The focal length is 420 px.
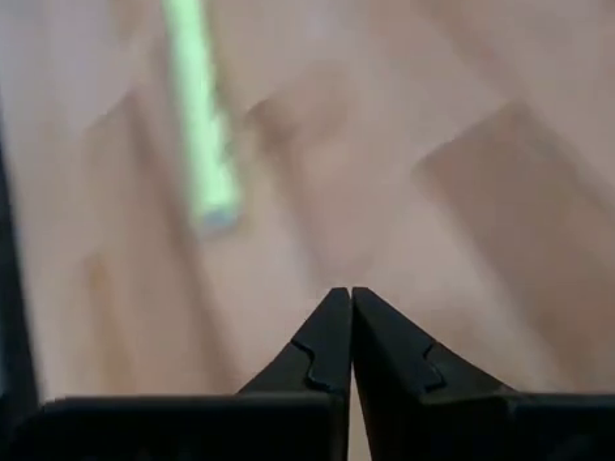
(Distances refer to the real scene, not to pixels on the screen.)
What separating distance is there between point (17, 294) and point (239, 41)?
0.162 meters

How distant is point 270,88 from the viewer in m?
0.178

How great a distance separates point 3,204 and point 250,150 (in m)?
0.145

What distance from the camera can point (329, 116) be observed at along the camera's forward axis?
0.533ft

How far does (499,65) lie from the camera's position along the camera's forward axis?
14.1 cm

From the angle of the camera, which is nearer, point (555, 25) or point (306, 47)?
point (555, 25)

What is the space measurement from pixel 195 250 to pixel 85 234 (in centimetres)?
6.6

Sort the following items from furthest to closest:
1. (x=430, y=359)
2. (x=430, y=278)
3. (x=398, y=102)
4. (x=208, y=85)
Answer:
1. (x=208, y=85)
2. (x=398, y=102)
3. (x=430, y=278)
4. (x=430, y=359)

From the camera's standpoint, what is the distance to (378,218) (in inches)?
5.67

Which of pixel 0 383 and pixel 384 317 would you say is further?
pixel 0 383

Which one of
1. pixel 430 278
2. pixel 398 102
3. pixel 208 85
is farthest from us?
pixel 208 85

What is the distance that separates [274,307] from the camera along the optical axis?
0.495 feet

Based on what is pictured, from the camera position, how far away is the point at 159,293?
173mm

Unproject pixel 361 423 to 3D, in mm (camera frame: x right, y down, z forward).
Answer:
(16, 59, 129)

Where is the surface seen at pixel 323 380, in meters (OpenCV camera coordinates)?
(0.002, 0.022, 0.061)

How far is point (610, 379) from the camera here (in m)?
0.107

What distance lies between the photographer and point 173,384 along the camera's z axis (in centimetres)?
16.0

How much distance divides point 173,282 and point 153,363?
3.2cm

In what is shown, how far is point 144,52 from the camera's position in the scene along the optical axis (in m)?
0.219

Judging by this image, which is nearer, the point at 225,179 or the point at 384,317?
the point at 384,317

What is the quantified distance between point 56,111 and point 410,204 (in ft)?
0.681

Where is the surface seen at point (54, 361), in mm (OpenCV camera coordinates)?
(-112, 58, 188)
